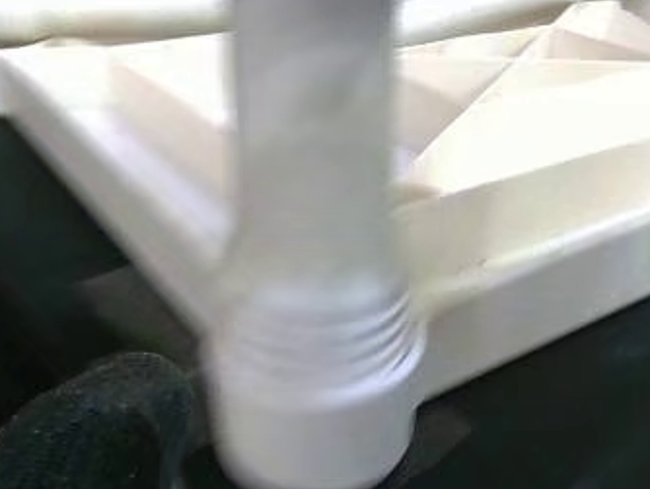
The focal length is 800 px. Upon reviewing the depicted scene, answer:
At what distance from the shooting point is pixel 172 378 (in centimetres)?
9.7

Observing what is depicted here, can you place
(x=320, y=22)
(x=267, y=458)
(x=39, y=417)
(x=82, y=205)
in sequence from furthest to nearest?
1. (x=82, y=205)
2. (x=267, y=458)
3. (x=320, y=22)
4. (x=39, y=417)

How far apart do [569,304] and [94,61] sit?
28.0 cm

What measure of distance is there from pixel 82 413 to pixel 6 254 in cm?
27.5

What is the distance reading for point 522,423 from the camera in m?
0.249

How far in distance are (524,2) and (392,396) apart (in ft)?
1.411

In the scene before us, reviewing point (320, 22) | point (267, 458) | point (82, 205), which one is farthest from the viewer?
point (82, 205)

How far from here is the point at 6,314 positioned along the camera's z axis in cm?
30.6

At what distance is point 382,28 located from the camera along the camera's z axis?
6.87 inches

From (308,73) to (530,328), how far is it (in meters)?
0.144

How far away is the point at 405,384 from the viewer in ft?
0.710

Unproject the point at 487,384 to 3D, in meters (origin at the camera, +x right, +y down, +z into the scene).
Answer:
(0.055, 0.048, 0.264)

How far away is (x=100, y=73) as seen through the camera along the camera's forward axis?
0.420 metres

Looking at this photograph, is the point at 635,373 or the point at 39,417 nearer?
the point at 39,417

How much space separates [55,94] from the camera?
391 millimetres

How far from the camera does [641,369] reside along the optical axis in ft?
0.908

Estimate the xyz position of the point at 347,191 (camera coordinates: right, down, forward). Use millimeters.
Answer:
(5, -12, 187)

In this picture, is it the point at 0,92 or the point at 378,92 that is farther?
the point at 0,92

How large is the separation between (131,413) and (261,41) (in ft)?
0.358

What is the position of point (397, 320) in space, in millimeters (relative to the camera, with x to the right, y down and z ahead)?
(19, 20, 210)

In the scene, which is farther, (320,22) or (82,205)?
(82,205)

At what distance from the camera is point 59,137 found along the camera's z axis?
0.377 m

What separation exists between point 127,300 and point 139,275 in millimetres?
17
